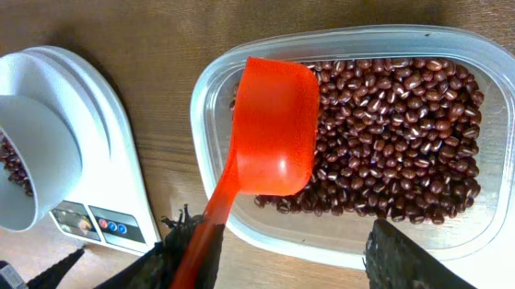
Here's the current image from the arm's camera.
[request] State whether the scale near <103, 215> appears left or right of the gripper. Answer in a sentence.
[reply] For the scale, it's left.
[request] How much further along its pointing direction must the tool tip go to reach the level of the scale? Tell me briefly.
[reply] About 6.8 inches, forward only.
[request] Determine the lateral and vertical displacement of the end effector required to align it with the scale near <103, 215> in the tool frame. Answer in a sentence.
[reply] It's 7.9 inches left and 5.9 inches down in the gripper's frame.
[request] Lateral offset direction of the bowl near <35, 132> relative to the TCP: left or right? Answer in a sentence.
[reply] The answer is left.
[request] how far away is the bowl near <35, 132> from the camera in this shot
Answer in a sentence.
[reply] That's 9.0 inches.
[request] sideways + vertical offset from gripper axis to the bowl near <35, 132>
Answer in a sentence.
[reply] The in-plane displacement from the gripper axis to the bowl near <35, 132> amounts to 7.8 inches left and 1.2 inches down.
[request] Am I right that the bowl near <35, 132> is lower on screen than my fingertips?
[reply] No.
